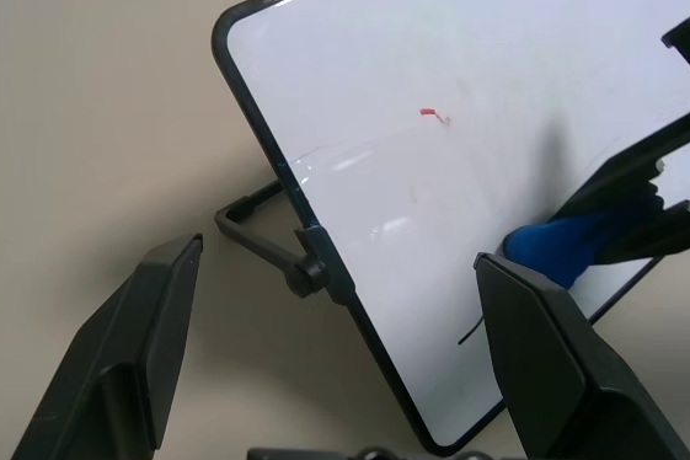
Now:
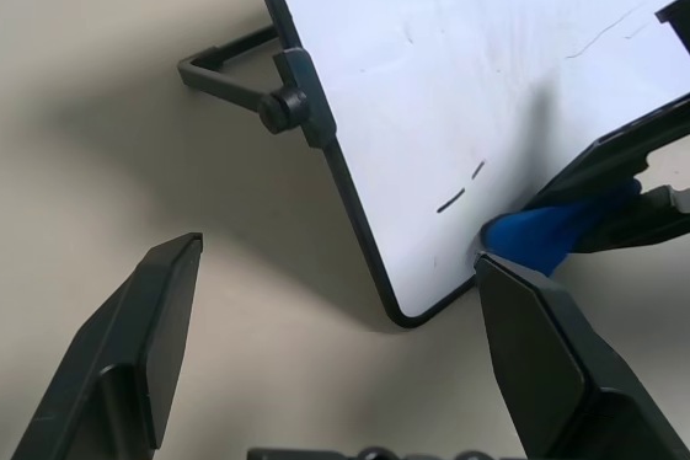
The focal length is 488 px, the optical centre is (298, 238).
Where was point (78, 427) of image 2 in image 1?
on the gripper
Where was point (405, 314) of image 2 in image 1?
[436, 442]
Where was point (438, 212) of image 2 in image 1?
[459, 344]
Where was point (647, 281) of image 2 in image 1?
[683, 388]
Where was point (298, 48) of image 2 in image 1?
[315, 226]
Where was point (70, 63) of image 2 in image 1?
[124, 221]
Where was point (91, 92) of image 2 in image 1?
[142, 246]
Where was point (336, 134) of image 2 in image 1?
[355, 291]
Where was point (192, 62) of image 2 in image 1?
[227, 214]
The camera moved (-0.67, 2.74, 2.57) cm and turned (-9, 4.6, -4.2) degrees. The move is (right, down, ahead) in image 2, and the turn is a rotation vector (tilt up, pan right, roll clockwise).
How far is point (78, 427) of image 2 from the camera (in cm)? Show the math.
Match in image 1: it moves with the camera, so can't triangulate
Depth ≈ 6.7 cm
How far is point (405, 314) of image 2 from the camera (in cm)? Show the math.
Match in image 1: (436, 442)
Lens distortion: small
Corrected for the turn = (436, 442) rotated by (9, -4.6, 4.2) degrees = (377, 362)
Shift in y = 362 - 314 = 48 px
Pixels from centre = 362 - 238 = 124 px
Depth = (focal length × move down - pixels from centre × move ahead) / shift = (488 × 2.74 - 124 × 2.57) / 48 = (1337.12 - 318.68) / 48 = 1018.44 / 48 = 21.2 cm
